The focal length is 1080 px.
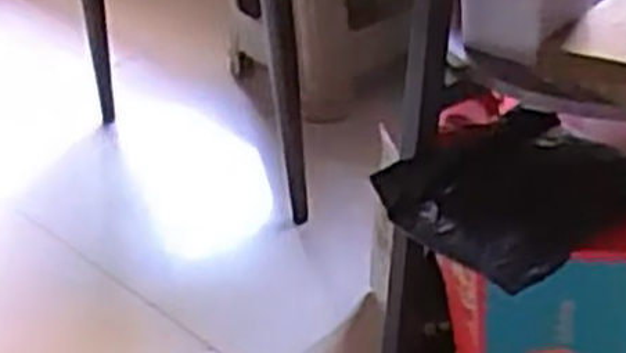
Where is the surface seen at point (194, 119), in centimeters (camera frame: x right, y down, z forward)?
(-26.9, -12.9, 246.7)

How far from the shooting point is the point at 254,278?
4.925 feet

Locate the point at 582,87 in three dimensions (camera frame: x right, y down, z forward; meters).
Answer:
(0.215, -0.071, 0.856)

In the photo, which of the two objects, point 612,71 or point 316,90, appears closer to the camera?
point 612,71

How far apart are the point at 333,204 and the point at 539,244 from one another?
1.844ft

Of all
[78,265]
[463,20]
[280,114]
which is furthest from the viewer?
[280,114]

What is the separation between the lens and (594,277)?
89.6 cm

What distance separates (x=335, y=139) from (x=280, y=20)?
0.634 feet

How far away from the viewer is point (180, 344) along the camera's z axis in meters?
1.30

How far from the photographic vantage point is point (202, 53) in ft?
6.08

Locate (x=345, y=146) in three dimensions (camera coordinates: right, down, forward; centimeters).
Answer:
(4.7, -4.4, 157.2)

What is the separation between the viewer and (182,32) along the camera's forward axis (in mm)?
1873

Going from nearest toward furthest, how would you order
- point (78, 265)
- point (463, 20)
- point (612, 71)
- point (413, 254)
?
point (612, 71) → point (463, 20) → point (413, 254) → point (78, 265)

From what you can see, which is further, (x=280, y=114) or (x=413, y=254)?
(x=280, y=114)

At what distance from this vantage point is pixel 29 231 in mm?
1458

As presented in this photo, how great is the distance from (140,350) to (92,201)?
490 mm

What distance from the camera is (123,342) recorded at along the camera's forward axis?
1.33 meters

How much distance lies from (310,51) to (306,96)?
7.0 centimetres

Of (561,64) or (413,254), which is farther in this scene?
(413,254)

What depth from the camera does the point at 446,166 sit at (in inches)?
38.97

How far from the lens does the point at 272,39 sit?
65.58 inches

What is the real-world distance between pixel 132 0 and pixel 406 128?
610 mm

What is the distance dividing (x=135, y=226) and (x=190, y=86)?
30.8 centimetres
